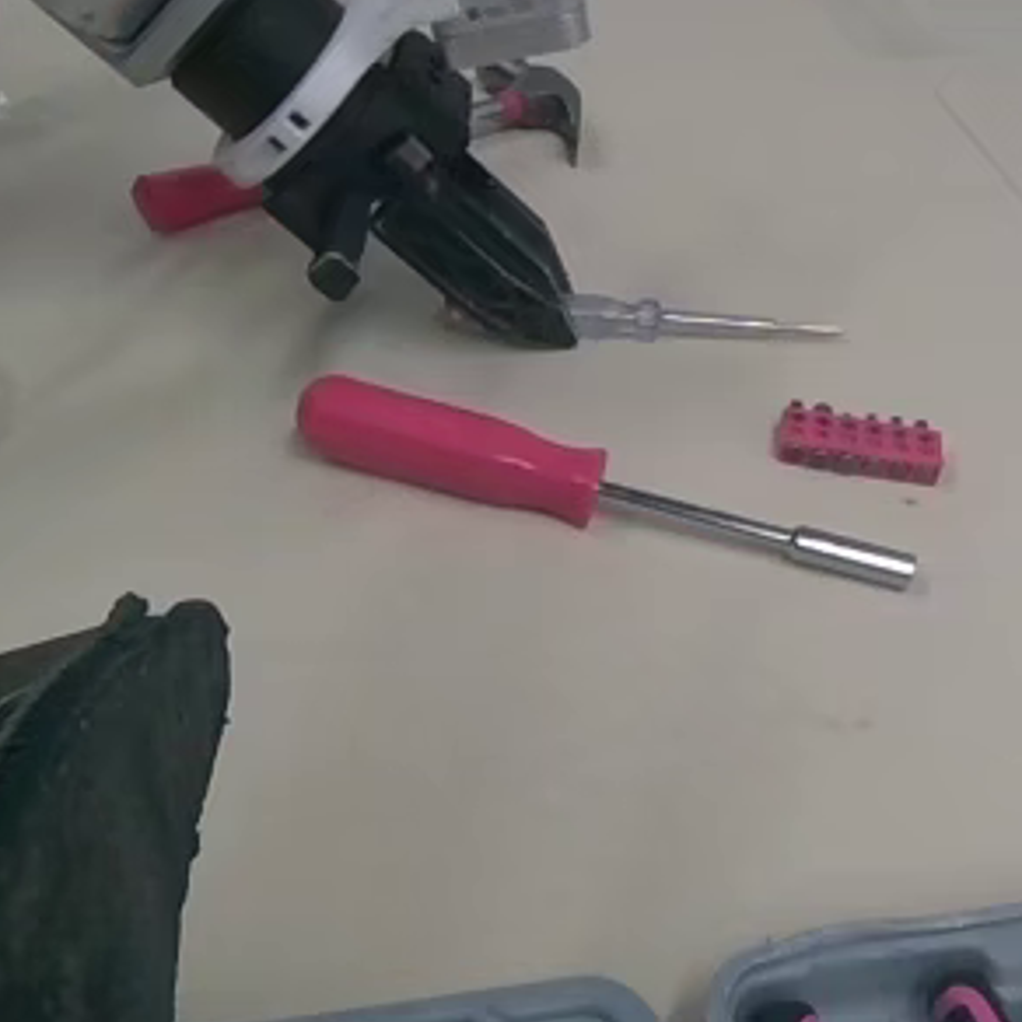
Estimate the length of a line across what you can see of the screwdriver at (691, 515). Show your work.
Actual size ≈ 16.7 cm
Opposite edges: (299, 408), (913, 577)
Size in pixels = √((913 − 299)² + (577 − 408)²) = 637 px
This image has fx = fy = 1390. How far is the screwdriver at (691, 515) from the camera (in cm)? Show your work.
Distance from the camera = focal length × actual size ÷ size in pixels = 1390 × 16.7 ÷ 637 = 36.4 cm
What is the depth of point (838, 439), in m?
0.39
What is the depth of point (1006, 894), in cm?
28.9
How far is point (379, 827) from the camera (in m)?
0.29
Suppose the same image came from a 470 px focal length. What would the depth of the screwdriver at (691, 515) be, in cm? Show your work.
Distance from the camera = focal length × actual size ÷ size in pixels = 470 × 16.7 ÷ 637 = 12.3 cm
